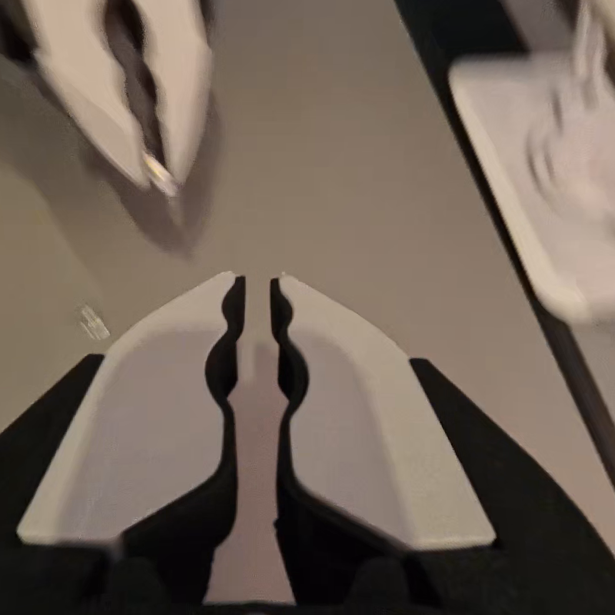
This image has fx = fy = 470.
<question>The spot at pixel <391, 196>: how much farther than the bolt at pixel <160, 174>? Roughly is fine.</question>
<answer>18 centimetres</answer>
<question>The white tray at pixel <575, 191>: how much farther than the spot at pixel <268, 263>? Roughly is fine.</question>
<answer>8 centimetres</answer>
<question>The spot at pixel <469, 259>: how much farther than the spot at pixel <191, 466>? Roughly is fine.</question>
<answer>30 centimetres</answer>
